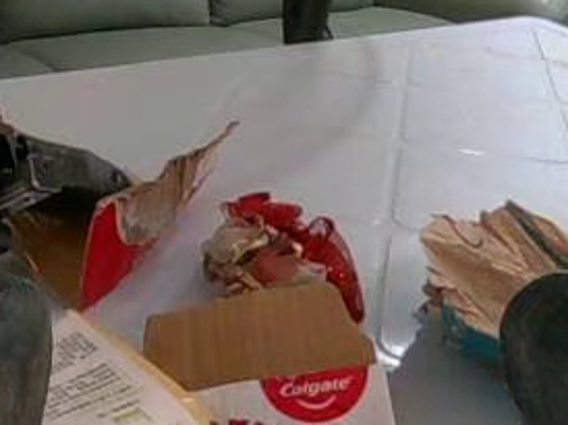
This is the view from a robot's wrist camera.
Does the camera see point [376, 231] from a shorter distance than the flattened Colgate box near [272, 365]? Reply YES or NO. NO
How far away does point [69, 156] sit from the point where this was shot, in centimeters? A rough figure will do. Number only. 31
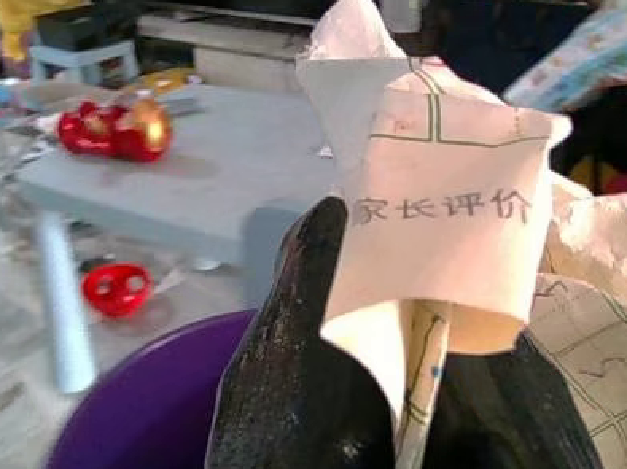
Does the camera see point [50, 329] from a shorter distance than point [481, 183]? Reply YES or NO. NO
How far away does the crumpled paper near [441, 193] sit from the point where this was shot, in centimeters? A rough figure will do. Number only. 7
